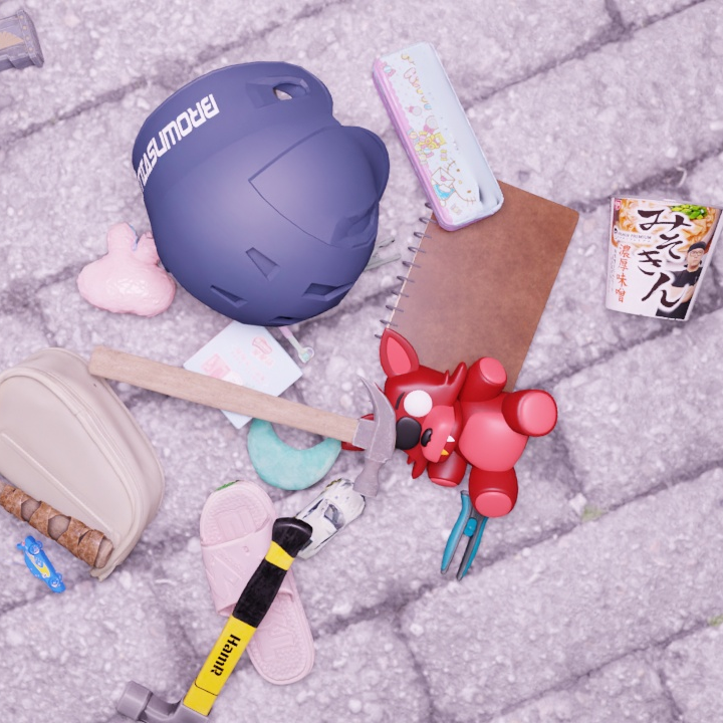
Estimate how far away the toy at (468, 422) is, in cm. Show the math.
Edge pixels: (380, 338), (554, 428)
Real span: about 21.2 cm
Span in the image = sqrt((554 - 380)^2 + (428 - 338)^2) = 196 px
Focal length: about 920 px
Depth = focal length * real span / span in the image = 920 * 21.2 / 196 = 99.5 cm
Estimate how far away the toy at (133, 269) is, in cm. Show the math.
Edge pixels: (76, 282), (175, 282)
Real span: about 11.0 cm
Span in the image = 175 - 76 = 99 px
Depth = focal length * real span / span in the image = 920 * 11.0 / 99 = 102.2 cm
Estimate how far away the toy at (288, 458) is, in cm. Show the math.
Edge pixels: (246, 438), (335, 461)
Real span: about 10.3 cm
Span in the image = sqrt((335 - 246)^2 + (461 - 438)^2) = 92 px
Depth = focal length * real span / span in the image = 920 * 10.3 / 92 = 103.0 cm
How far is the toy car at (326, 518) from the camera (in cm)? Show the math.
Edge pixels: (298, 554), (364, 497)
Real span: about 9.9 cm
Span in the image = sqrt((364 - 298)^2 + (554 - 497)^2) = 87 px
Depth = focal length * real span / span in the image = 920 * 9.9 / 87 = 104.7 cm
